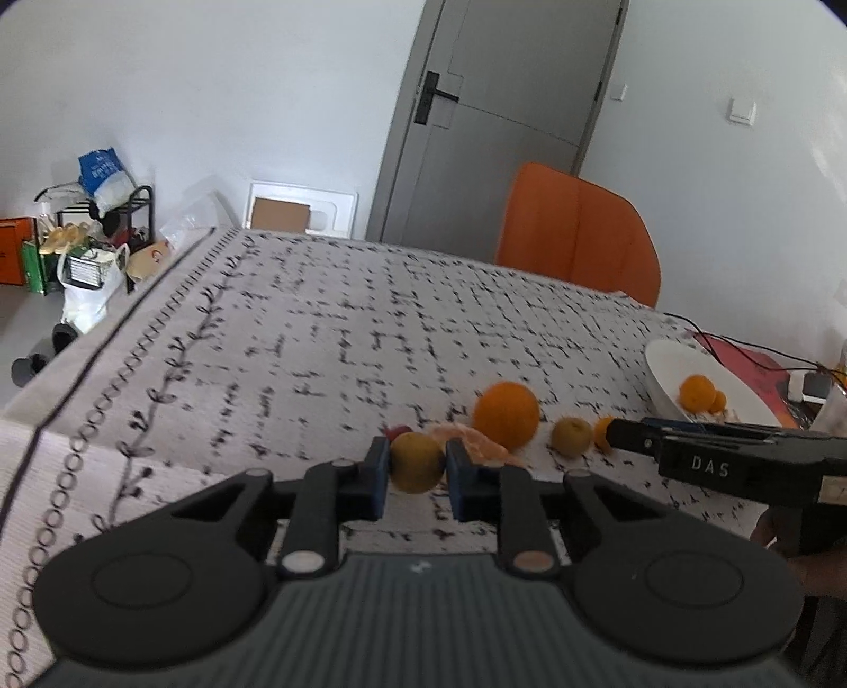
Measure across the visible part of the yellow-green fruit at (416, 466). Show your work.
Real span ≈ 2.2 cm
Edges: (416, 493), (418, 432)
Apparent span = √((418 − 416)² + (493 − 432)²) = 61 px
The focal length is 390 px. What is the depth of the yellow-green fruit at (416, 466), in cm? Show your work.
Distance = focal length × real span / apparent span = 390 × 2.2 / 61 = 14.1 cm
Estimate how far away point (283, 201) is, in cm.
149.4
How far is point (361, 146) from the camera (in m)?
1.458
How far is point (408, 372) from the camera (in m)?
0.268
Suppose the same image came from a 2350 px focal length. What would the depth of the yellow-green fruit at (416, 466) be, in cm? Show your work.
Distance = focal length × real span / apparent span = 2350 × 2.2 / 61 = 84.8 cm
